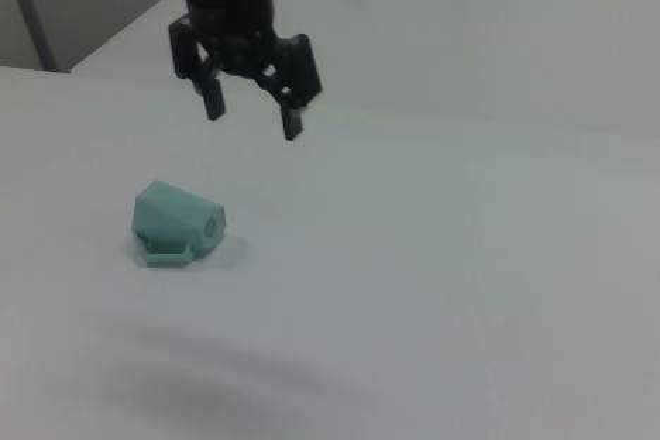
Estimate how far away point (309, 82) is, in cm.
75.6
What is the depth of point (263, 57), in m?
0.74
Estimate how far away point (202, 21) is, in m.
0.72
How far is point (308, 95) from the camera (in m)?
0.75
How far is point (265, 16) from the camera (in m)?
0.73
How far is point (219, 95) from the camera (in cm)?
83.0
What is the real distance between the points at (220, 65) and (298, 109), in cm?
8.1
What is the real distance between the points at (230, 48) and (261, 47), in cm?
3.6
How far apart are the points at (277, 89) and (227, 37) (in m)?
0.06
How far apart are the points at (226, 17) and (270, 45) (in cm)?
4.8
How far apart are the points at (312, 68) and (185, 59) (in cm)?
13.3
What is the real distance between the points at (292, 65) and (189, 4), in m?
0.10
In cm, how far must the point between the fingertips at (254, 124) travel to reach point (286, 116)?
5.7
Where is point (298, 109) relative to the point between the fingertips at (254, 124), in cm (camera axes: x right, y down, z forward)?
4.3, -1.2, -4.2
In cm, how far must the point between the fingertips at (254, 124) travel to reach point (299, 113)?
6.2
